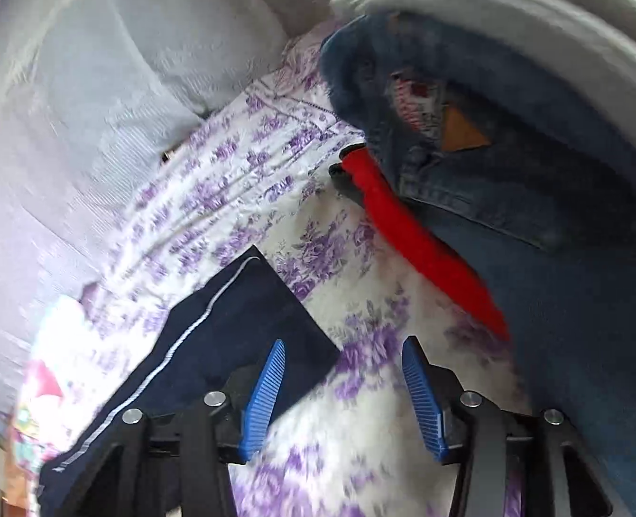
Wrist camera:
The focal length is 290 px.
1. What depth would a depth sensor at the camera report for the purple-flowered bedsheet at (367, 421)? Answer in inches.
4.3 in
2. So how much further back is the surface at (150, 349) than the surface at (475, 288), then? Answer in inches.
7.0 in
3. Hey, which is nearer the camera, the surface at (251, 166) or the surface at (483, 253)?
The surface at (483, 253)
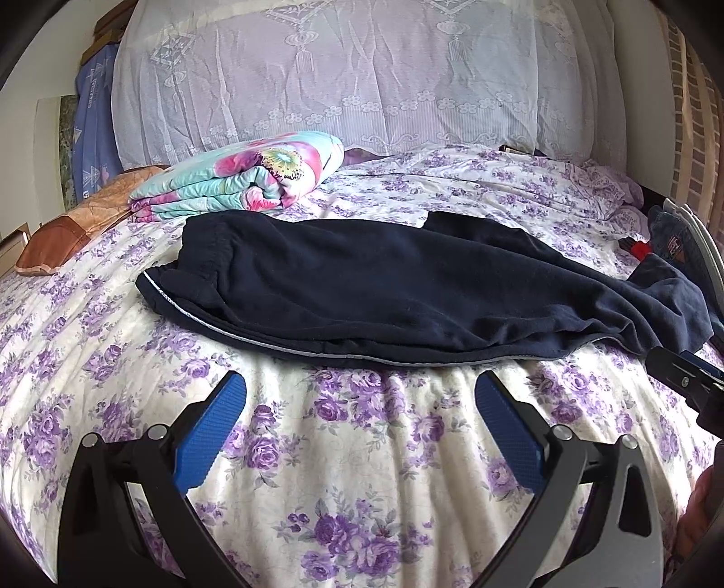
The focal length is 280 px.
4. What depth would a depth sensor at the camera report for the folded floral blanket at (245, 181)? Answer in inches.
16.5 in
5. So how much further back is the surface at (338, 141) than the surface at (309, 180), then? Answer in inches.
9.0 in
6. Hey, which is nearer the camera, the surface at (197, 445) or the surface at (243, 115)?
The surface at (197, 445)
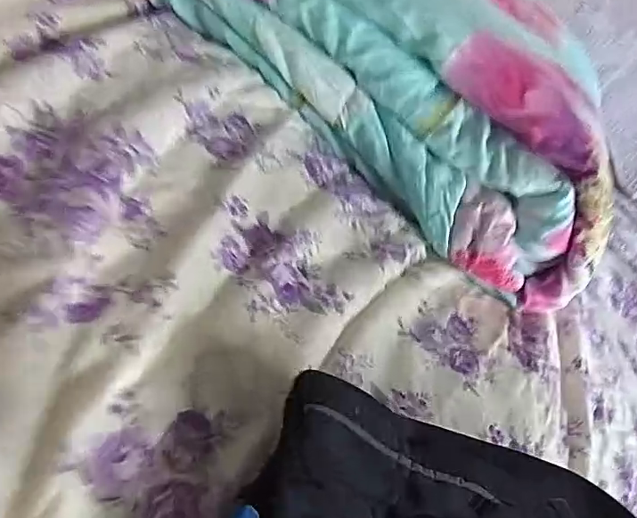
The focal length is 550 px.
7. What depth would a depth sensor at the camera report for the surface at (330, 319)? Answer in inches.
8.7 in
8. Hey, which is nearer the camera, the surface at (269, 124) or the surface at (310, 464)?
The surface at (310, 464)
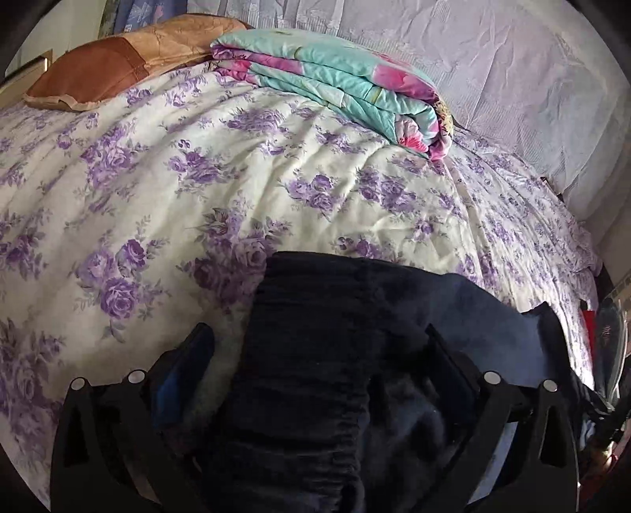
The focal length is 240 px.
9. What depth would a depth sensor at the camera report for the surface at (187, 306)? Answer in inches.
3.9 in
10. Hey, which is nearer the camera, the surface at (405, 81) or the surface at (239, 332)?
The surface at (239, 332)
